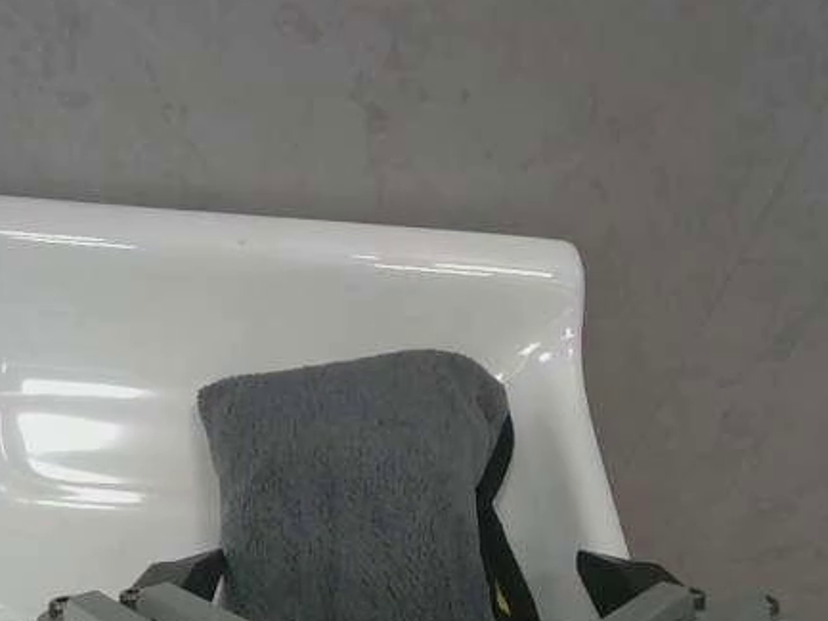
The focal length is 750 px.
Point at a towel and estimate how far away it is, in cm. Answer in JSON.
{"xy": [354, 484], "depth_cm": 21.3}
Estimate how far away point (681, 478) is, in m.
0.41
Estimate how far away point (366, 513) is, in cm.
20.7
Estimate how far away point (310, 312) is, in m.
0.27
